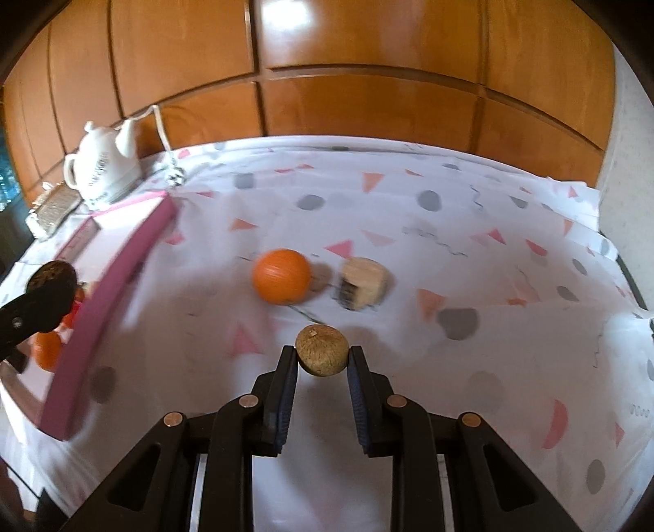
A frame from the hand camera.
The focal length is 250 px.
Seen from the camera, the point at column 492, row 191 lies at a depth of 9.9 inches.
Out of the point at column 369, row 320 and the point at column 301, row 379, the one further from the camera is the point at column 369, row 320.
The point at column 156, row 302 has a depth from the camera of 7.1 inches.
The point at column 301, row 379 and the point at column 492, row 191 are 12.3 inches apart.
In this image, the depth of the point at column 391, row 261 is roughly 8.3 inches.
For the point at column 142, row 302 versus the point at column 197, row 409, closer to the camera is the point at column 197, row 409.
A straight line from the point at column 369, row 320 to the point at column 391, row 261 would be 2.6 inches long.
